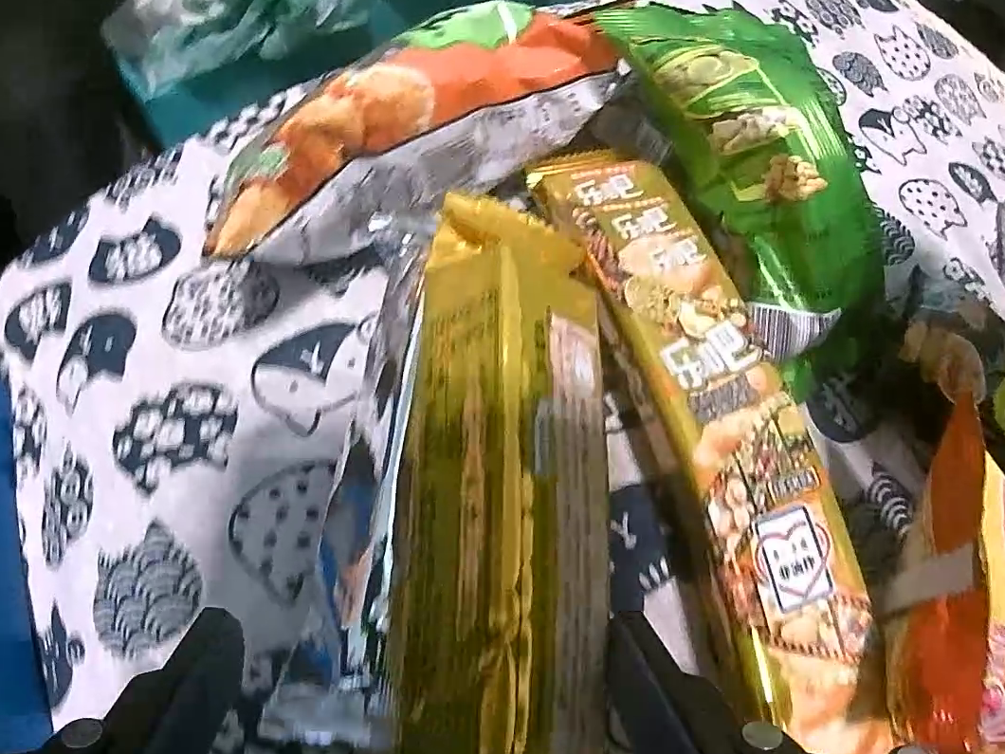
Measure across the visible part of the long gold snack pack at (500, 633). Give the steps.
True size ~ 4.3 cm
Endpoints: (391, 627), (604, 639)
Apparent size = sqrt((604 - 391)**2 + (639 - 627)**2) = 213 px
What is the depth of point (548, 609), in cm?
10.3
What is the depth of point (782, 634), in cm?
10.9
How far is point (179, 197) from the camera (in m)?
0.202
